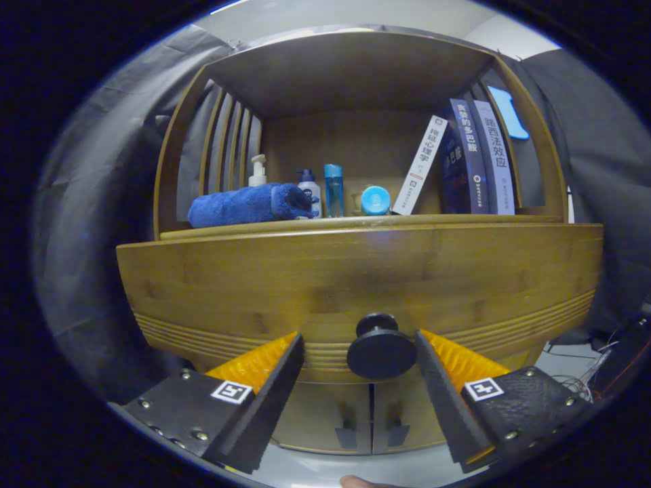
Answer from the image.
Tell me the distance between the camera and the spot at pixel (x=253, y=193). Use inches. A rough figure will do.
11 inches from the camera.

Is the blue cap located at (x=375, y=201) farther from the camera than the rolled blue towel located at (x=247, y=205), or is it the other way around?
The rolled blue towel lies farther out.

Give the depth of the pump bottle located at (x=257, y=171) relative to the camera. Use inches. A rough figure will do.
That's 19 inches.

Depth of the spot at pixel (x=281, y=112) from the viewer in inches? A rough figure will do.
That's 20 inches.

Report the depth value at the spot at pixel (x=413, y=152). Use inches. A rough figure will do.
The depth is 20 inches.

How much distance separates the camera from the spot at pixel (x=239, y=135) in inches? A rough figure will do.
It's about 17 inches away.

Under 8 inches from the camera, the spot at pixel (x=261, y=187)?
no

